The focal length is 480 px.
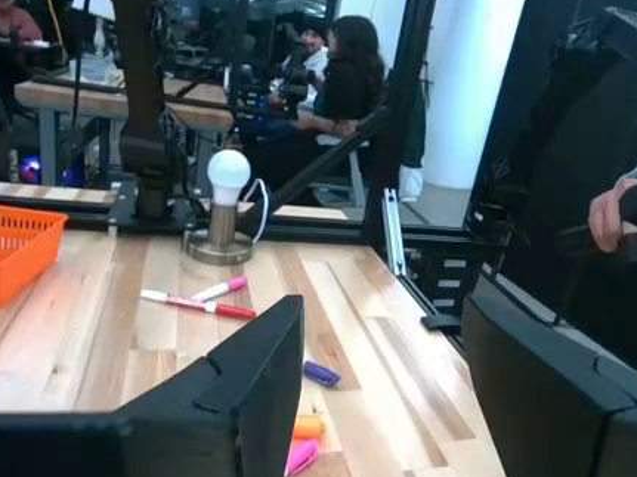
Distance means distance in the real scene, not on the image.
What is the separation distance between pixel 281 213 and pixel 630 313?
1.99 meters

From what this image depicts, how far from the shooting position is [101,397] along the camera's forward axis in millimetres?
414

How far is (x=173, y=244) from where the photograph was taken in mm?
720

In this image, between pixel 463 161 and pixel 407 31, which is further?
pixel 463 161

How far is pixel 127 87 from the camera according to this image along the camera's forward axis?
2.038 ft

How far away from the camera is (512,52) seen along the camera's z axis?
2.89m

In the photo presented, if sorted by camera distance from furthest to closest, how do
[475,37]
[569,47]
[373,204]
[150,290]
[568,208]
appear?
1. [475,37]
2. [568,208]
3. [373,204]
4. [569,47]
5. [150,290]

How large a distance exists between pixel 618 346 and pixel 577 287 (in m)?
0.35

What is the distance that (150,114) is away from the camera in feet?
2.11

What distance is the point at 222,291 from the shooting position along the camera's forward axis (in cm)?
60.4

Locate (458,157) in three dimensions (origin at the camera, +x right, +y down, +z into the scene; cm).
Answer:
(107.3, -62.0, 359.5)

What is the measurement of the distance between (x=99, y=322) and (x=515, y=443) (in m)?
0.51

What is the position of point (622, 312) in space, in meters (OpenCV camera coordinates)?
(1.430, 0.347, 2.159)

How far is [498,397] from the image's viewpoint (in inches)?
3.43

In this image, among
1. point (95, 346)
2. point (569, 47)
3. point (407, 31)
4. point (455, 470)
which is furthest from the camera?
point (407, 31)

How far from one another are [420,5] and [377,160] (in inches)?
9.36

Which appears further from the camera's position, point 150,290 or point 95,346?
point 150,290

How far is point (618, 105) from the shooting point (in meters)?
2.12

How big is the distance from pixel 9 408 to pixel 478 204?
786 mm

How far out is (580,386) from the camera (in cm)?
6.4

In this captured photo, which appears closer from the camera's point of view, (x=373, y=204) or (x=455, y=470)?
(x=455, y=470)

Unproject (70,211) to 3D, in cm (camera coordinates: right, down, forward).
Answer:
(-37.9, -4.1, 75.0)

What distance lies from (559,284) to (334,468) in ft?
8.05
